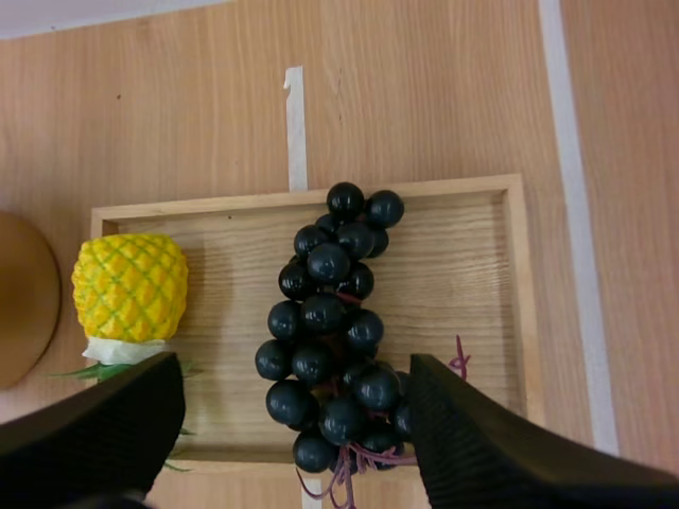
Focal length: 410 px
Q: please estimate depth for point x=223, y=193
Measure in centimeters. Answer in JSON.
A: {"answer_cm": 27}
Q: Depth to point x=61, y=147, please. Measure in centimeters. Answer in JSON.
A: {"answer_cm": 30}
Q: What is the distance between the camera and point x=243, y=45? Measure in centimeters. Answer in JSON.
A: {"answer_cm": 28}
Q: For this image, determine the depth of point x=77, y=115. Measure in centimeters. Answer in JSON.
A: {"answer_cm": 30}
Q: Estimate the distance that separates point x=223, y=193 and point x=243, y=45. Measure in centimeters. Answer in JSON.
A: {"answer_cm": 10}
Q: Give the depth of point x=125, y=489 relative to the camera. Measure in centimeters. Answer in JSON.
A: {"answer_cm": 9}
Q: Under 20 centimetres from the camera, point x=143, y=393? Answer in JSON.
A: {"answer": true}
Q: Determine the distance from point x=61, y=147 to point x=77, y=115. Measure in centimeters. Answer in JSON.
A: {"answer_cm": 3}
